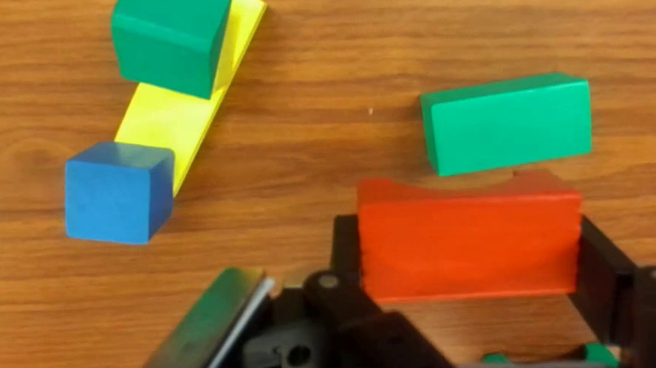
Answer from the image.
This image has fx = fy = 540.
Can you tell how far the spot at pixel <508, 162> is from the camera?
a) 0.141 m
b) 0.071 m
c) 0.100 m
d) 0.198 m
d) 0.198 m
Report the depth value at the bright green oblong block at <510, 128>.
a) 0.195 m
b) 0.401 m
a) 0.195 m
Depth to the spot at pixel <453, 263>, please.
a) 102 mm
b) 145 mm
b) 145 mm
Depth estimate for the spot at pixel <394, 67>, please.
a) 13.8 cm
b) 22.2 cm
b) 22.2 cm
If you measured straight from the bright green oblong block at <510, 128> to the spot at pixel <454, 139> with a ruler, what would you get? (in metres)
0.021 m.
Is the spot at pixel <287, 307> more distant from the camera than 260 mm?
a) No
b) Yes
a) No
